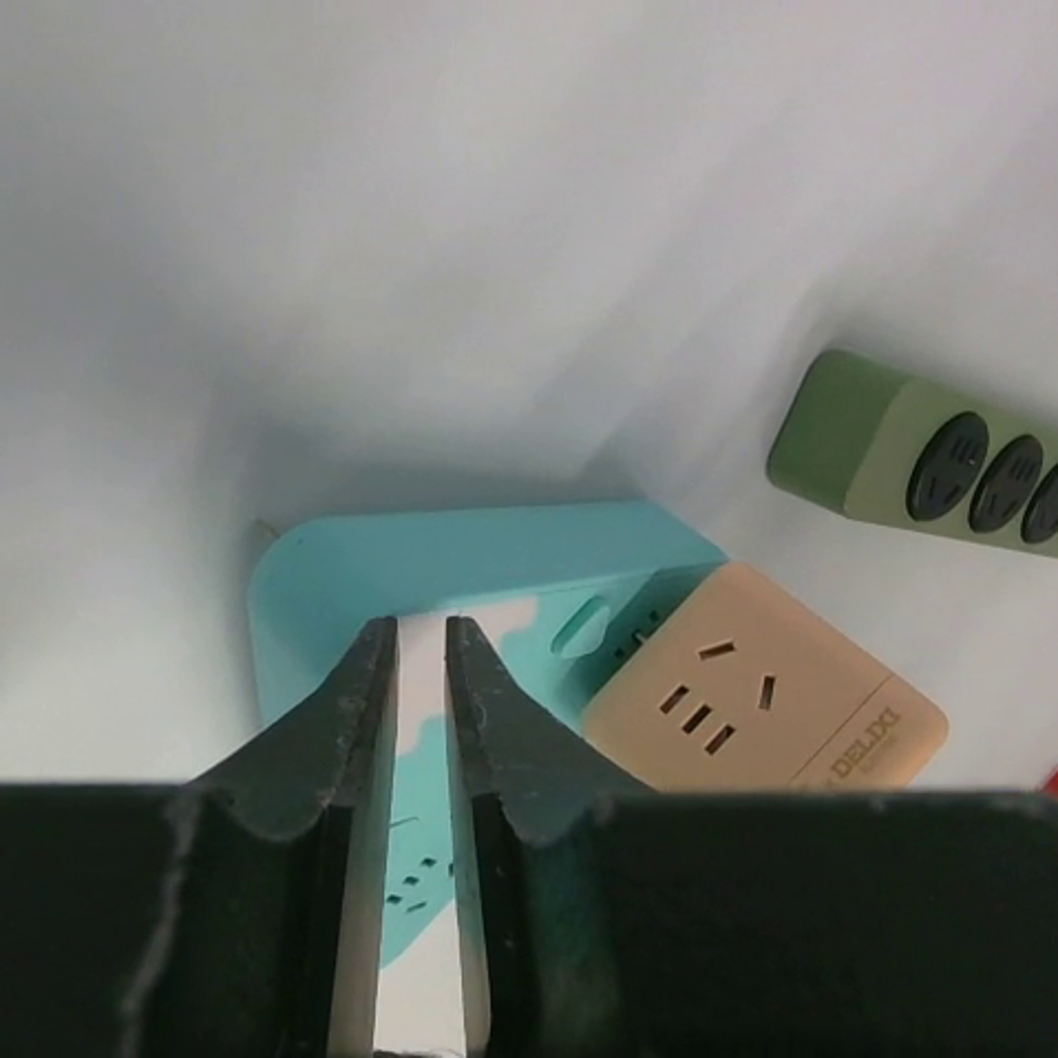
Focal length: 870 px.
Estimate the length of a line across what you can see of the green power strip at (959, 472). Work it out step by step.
True span ~ 4.4 cm
Endpoints: (938, 532), (984, 403)
Apparent span = sqrt((984 - 938)**2 + (532 - 403)**2) = 137 px
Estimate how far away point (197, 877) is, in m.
0.04
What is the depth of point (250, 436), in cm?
17.8
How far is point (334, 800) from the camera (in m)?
0.07
